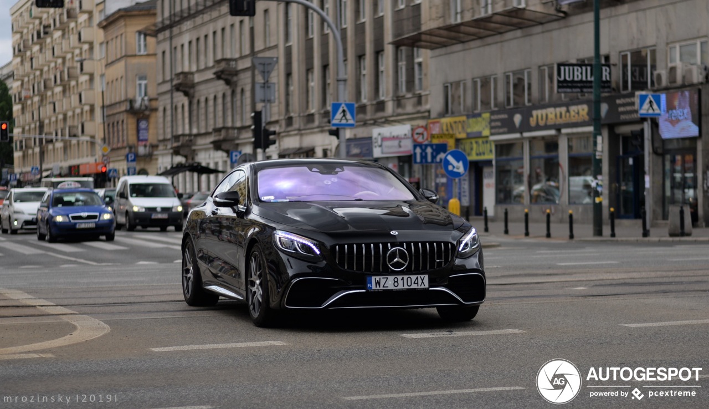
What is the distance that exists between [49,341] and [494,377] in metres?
3.95

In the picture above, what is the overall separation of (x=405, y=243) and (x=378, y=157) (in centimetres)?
4245

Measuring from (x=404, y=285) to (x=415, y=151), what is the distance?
22432 millimetres

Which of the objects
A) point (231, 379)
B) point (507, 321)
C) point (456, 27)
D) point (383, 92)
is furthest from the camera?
point (383, 92)

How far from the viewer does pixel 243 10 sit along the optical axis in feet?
88.0

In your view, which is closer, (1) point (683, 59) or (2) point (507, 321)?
(2) point (507, 321)

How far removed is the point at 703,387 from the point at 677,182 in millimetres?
28981

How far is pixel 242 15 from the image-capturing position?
27.6 metres

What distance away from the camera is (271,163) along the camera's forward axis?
11.8 meters

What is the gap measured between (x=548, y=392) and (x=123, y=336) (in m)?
4.31

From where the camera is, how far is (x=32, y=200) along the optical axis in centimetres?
4041

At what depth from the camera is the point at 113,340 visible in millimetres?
9734

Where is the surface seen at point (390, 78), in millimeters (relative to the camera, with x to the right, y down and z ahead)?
(1499, -5264, 51094)

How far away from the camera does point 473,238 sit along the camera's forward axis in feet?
33.9

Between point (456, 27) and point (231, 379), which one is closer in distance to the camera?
point (231, 379)

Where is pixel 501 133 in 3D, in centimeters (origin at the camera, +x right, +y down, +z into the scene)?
(525, -253, 4362)

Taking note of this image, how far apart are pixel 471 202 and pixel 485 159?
2476mm

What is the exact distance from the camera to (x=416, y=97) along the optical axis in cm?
4956

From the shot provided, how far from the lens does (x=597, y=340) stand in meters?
9.20

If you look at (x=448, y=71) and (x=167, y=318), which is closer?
(x=167, y=318)

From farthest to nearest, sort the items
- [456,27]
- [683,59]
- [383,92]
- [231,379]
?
[383,92] > [456,27] > [683,59] > [231,379]

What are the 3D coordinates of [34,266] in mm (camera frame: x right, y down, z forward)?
(-5758, 1112, 21922)

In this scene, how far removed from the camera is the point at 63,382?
7.45 meters
